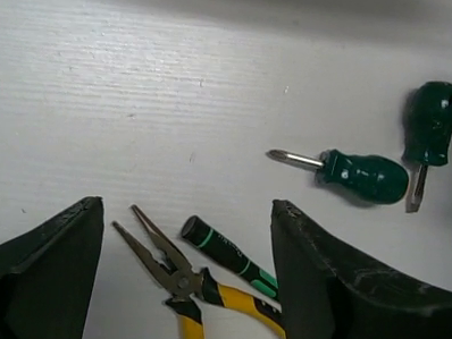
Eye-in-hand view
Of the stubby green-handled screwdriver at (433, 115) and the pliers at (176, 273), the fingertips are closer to the pliers.
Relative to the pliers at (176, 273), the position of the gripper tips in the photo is higher.
